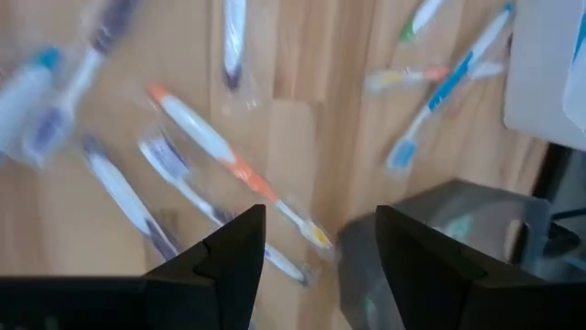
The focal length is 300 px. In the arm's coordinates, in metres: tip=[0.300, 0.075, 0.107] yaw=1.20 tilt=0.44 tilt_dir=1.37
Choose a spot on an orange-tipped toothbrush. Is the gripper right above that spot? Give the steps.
Orange-tipped toothbrush: pixel (204, 136)
Where the gripper would land: (237, 149)
Gap right in the image ≈ -0.023 m
Gap up in the image ≈ 0.012 m
Image right, in the arm's axes = (cos(yaw), sin(yaw)) = (cos(1.20), sin(1.20)) = (0.362, 0.932)
Image up, in the arm's axes = (-sin(yaw), cos(yaw)) = (-0.932, 0.362)
Move = gap right × image right + gap up × image up = -0.023 × (0.362, 0.932) + 0.012 × (-0.932, 0.362) = (-0.020, -0.017) m
Target = tip + move = (0.300, 0.075) + (-0.020, -0.017) = (0.280, 0.058) m
Distance to move = √((-0.020)² + (-0.017)²) = 0.026 m
Lined up (within 0.02 m)? 0.026 ≥ 0.02, so no
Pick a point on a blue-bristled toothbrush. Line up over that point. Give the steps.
Blue-bristled toothbrush: pixel (399, 159)
Where the gripper would land: (237, 149)
Gap right in the image ≈ 0.148 m
Gap up in the image ≈ -0.022 m
Image right, in the arm's axes = (cos(yaw), sin(yaw)) = (cos(1.20), sin(1.20)) = (0.362, 0.932)
Image up, in the arm's axes = (-sin(yaw), cos(yaw)) = (-0.932, 0.362)
Move = gap right × image right + gap up × image up = 0.148 × (0.362, 0.932) + (-0.022) × (-0.932, 0.362) = (0.074, 0.130) m
Target = tip + move = (0.300, 0.075) + (0.074, 0.130) = (0.374, 0.205) m
Distance to move = √(0.074² + 0.130²) = 0.150 m
Lined up to begin with (within 0.02 m)? 0.150 ≥ 0.02, so no
